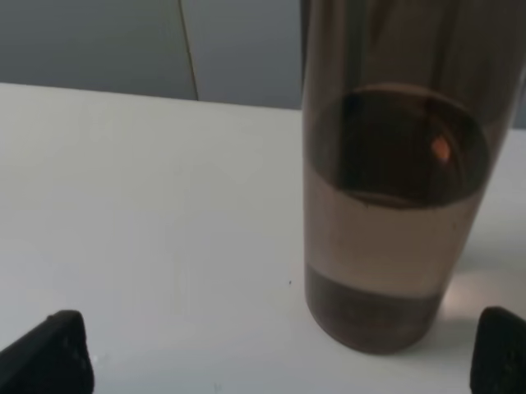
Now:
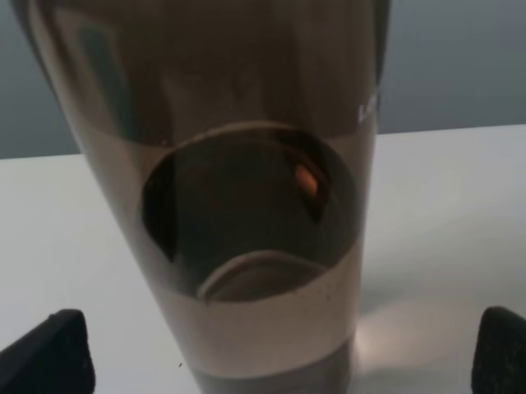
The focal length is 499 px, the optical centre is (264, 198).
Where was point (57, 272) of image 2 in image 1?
[183, 190]
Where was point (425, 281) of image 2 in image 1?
[500, 253]
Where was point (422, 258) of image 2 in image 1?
[500, 234]
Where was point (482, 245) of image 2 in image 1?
out of view
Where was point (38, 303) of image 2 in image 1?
[165, 211]
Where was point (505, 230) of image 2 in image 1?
out of view
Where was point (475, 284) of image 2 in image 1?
out of view
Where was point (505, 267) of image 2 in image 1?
out of view
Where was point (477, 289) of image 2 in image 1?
out of view
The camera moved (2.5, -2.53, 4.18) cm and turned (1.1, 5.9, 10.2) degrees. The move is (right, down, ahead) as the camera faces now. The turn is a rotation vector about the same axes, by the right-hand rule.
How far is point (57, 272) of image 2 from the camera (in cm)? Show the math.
Same point in image 1: (183, 190)
Lens distortion: small
With the camera's turn undone = (183, 190) rotated by (-1.1, -5.9, -10.2) degrees = (130, 219)
Shift in x = 130 − 57 = 73 px
Pixels from centre = 130 − 264 = -134 px
Depth = (focal length × move right − pixels from centre × move ahead) ÷ shift = (499 × 2.5 − (-134) × 4.18) ÷ 73 = (1247.5 − (-560.12)) ÷ 73 = 1807.62 ÷ 73 = 24.8 cm
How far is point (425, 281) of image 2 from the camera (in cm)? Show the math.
Same point in image 1: (500, 253)
Lens distortion: small
With the camera's turn undone = (500, 253) rotated by (-1.1, -5.9, -10.2) degrees = (447, 224)
Shift in y = 224 − 281 = -57 px
Pixels from centre = 224 − 198 = 26 px
Depth = (focal length × move down − pixels from centre × move ahead) ÷ shift = (499 × (-2.53) − 26 × 4.18) ÷ (-57) = (-1262.47 − 108.68) ÷ (-57) = -1371.15 ÷ (-57) = 24.1 cm
